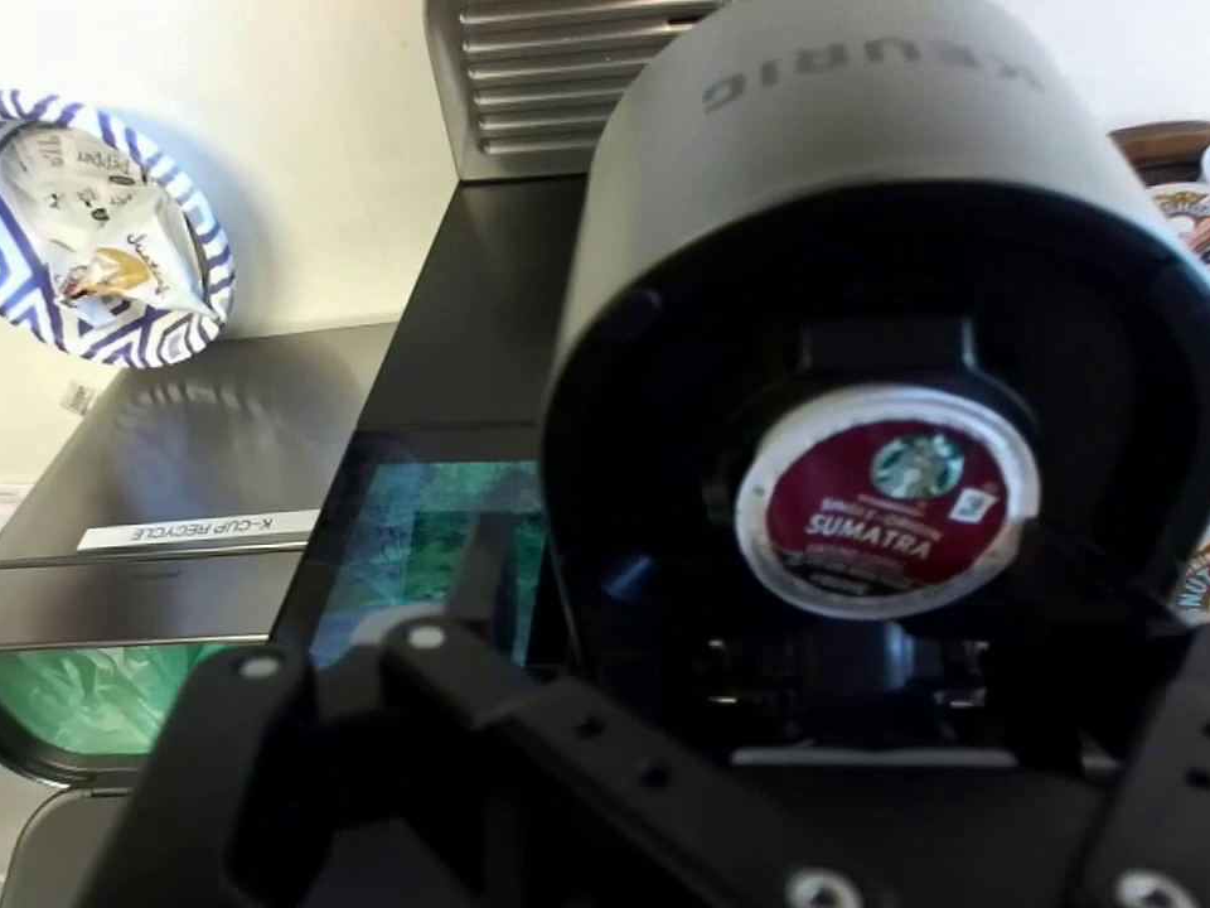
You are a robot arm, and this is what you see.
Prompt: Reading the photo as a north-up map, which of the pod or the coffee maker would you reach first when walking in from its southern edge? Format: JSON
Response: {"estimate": "the pod"}

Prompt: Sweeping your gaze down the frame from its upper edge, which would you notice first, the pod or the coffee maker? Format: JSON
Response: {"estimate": "the coffee maker"}

